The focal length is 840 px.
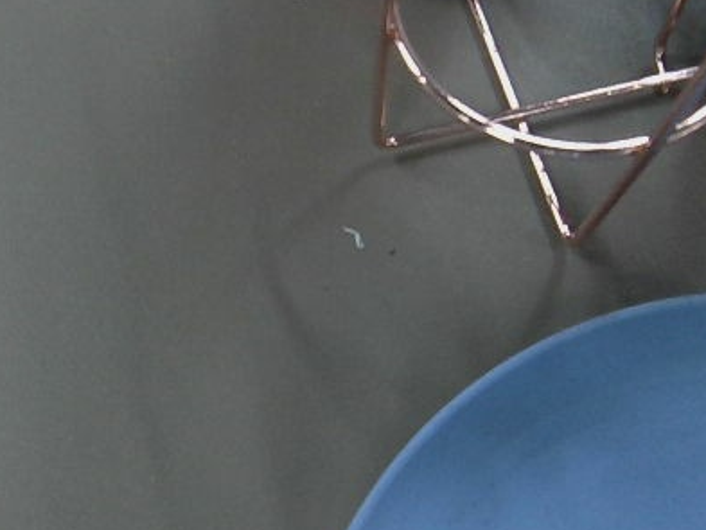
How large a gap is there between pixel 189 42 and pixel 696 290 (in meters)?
0.17

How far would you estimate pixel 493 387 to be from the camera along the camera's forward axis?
7.91 inches

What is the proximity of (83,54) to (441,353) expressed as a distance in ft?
0.48

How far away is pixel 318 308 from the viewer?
0.23 meters

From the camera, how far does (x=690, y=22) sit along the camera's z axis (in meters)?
0.27

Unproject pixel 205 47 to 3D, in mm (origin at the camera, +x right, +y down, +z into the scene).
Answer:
(-47, -69, 265)

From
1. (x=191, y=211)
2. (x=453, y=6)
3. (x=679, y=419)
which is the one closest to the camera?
(x=679, y=419)

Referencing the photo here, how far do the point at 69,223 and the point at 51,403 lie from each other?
5.4 cm

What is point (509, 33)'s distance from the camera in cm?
26.9

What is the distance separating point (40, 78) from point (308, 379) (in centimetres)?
12.9

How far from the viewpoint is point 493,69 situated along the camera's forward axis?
264 mm

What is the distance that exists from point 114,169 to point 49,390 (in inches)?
2.71

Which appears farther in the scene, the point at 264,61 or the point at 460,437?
the point at 264,61

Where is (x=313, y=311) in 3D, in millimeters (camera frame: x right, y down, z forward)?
(-11, 13, 234)

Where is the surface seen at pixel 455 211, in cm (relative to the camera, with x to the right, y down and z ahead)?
(3.0, -1.6, 24.6)

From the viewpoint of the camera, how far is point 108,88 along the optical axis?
259 mm

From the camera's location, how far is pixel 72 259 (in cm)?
23.8

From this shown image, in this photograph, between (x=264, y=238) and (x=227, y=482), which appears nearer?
(x=227, y=482)

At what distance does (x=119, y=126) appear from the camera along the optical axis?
0.833 feet

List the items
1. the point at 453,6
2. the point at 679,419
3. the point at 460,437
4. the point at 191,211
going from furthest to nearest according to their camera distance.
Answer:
1. the point at 453,6
2. the point at 191,211
3. the point at 679,419
4. the point at 460,437

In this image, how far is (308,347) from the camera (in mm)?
231

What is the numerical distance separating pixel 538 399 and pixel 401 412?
37 mm

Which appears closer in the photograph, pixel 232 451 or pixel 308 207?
pixel 232 451
